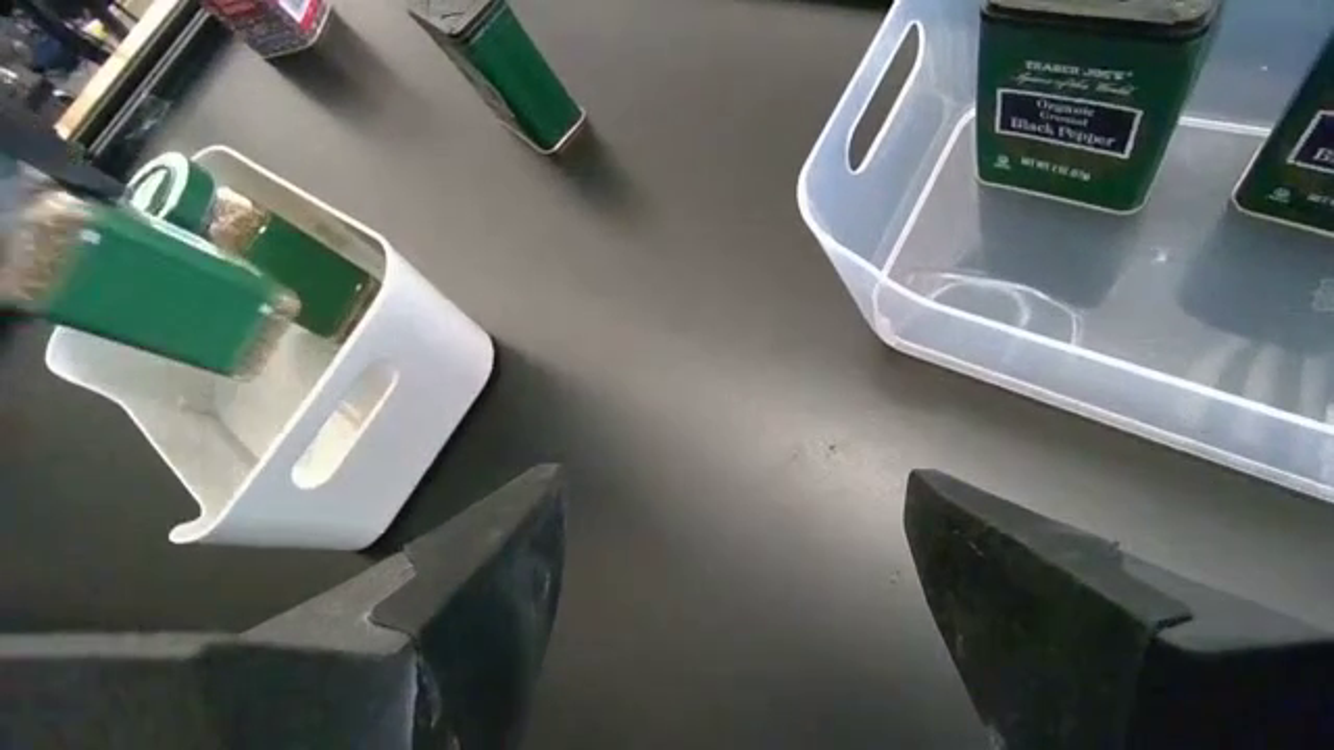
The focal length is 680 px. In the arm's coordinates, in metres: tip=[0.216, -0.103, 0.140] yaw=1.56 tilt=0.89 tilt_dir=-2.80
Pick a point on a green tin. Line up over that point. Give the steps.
Green tin: pixel (501, 73)
Going straight down, the gripper lands at: (868, 601)
Error right in the picture ≈ -0.131 m
Error up in the picture ≈ 0.236 m
Picture right, in the arm's axes = (cos(yaw), sin(yaw)) = (cos(1.56), sin(1.56)) = (0.011, 1.000)
Picture up, in the arm's axes = (-sin(yaw), cos(yaw)) = (-1.000, 0.011)
Move = error right * picture right + error up * picture up = -0.131 * (0.011, 1.000) + 0.236 * (-1.000, 0.011) = (-0.237, -0.128) m
Target = tip + move = (0.216, -0.103) + (-0.237, -0.128) = (-0.021, -0.231) m
Length of the move = sqrt((-0.237)^2 + (-0.128)^2) = 0.269 m
Already lined up (within 0.02 m)? 0.269 >= 0.02, so no
